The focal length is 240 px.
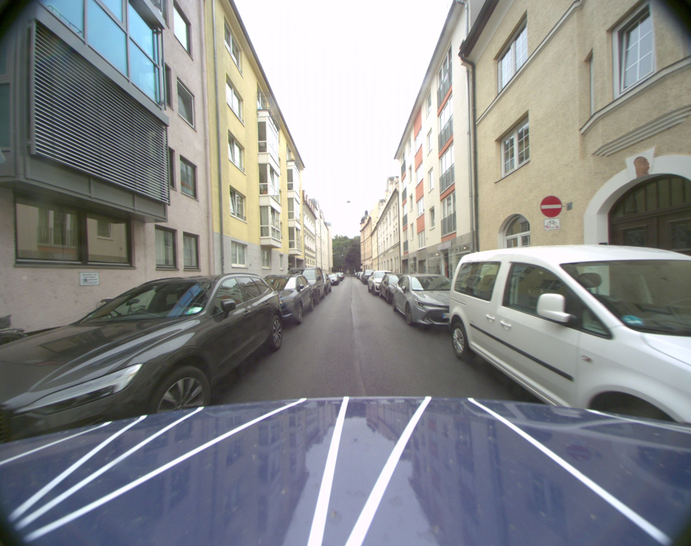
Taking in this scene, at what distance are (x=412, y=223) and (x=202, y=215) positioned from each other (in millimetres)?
17831

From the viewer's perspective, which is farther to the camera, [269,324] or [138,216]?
[138,216]

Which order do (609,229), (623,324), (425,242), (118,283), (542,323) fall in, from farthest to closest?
(425,242) > (118,283) > (609,229) > (623,324) > (542,323)

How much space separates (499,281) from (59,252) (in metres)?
8.35

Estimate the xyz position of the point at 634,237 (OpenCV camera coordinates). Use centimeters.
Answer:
(680, -90, 573)

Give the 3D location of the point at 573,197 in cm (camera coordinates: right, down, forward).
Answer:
(586, -202, 626)

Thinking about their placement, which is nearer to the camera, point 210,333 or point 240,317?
point 210,333

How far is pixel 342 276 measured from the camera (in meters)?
45.9

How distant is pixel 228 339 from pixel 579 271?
4065 millimetres

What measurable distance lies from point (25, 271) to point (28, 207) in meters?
1.17

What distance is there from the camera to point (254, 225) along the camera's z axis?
14.6 metres

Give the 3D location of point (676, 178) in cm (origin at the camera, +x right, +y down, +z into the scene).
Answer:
(580, -172, 427)

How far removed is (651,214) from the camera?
18.9 feet

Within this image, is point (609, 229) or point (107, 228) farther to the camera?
point (107, 228)

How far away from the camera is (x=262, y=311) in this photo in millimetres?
4808

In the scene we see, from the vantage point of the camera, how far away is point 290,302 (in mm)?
7297

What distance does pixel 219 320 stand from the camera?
304 cm

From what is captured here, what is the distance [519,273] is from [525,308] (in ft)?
1.30

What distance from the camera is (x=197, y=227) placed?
9267 millimetres

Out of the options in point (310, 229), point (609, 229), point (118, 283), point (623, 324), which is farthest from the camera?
point (310, 229)

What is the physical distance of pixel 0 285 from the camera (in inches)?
159

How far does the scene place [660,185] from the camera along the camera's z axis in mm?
4681

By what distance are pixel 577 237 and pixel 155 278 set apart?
11657mm
